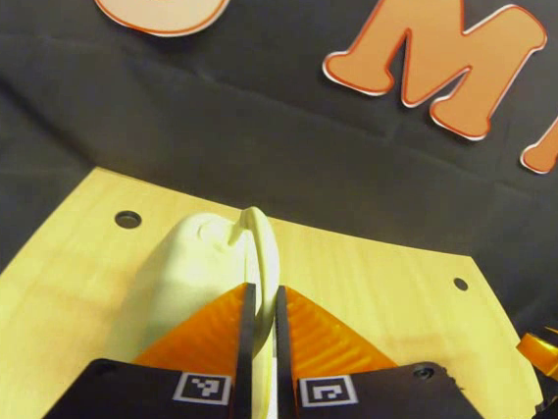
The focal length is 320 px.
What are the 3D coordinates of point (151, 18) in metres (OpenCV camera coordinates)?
(-0.194, -0.320, 0.361)

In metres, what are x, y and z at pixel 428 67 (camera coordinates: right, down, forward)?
(0.241, -0.244, 0.408)

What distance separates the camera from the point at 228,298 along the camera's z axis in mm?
139

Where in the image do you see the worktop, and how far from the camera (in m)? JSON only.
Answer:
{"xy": [52, 293], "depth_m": 0.401}

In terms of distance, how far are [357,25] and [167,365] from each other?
489 mm

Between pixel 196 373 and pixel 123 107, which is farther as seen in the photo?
pixel 123 107

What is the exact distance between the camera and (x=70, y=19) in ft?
1.136

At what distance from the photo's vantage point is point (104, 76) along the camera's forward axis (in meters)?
0.440

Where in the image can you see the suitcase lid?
(189, 274)

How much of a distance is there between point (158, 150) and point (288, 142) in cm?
25.7

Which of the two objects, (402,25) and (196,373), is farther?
(402,25)

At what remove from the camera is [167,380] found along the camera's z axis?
7.3 centimetres

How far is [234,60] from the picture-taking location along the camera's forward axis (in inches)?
16.94

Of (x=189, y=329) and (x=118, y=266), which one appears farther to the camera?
(x=118, y=266)

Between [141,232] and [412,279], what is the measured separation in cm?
66.1

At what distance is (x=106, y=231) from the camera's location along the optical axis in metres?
0.578

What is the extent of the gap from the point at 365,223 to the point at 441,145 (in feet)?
0.909

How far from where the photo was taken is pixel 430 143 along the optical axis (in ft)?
1.805

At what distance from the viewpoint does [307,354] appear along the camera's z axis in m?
0.098
